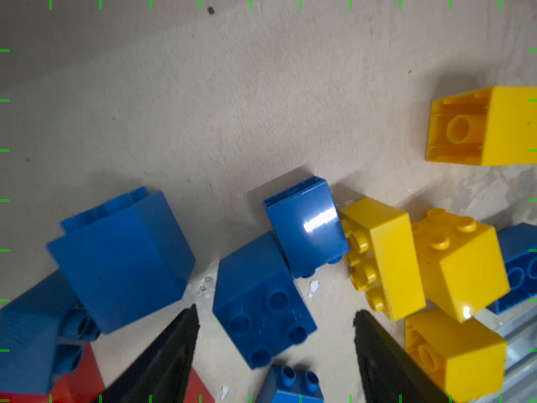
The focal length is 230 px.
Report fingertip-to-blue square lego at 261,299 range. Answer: ~0.7 inches
